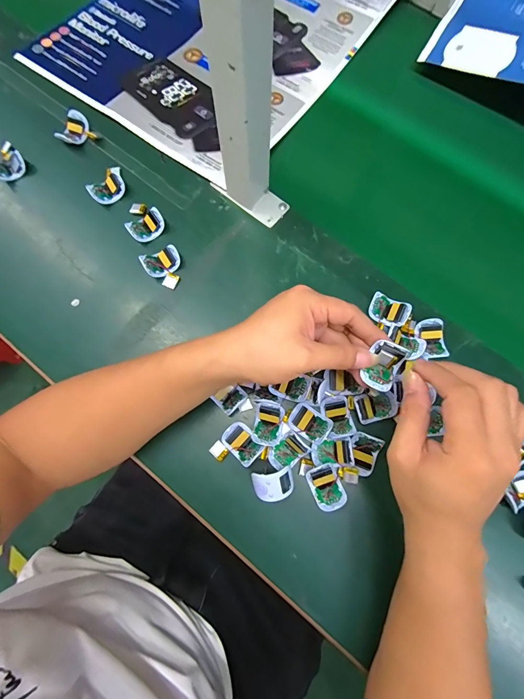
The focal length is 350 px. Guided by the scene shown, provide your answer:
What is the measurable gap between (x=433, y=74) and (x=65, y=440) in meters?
0.66

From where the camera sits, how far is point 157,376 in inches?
11.58

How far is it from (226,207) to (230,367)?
9.50 inches

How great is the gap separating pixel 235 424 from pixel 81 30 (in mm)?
599

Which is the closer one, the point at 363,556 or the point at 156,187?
the point at 363,556

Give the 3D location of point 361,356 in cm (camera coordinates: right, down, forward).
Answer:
(8.4, 0.6, 29.5)

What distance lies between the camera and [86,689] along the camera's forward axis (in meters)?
0.25

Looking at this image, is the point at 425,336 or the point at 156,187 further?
the point at 156,187

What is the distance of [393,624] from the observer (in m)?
0.29

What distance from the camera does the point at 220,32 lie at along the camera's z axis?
0.24 metres

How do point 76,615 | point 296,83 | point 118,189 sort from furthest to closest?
point 296,83 > point 118,189 > point 76,615

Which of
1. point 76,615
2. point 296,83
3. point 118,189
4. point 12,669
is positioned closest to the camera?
point 12,669

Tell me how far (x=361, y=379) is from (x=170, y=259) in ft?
0.83

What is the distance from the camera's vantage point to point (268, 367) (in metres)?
0.28

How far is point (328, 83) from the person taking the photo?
0.49m

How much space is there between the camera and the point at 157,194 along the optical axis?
434mm

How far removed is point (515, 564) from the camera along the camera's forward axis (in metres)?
0.34

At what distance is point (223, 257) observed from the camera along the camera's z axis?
418 millimetres

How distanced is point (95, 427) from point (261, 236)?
0.28 meters

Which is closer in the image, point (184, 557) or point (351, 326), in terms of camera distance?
point (351, 326)

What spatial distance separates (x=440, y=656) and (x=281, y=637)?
268mm

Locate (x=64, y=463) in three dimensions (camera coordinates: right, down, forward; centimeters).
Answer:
(-17.8, 10.2, 31.3)

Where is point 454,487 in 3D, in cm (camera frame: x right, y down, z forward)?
(13.0, 9.3, 23.6)
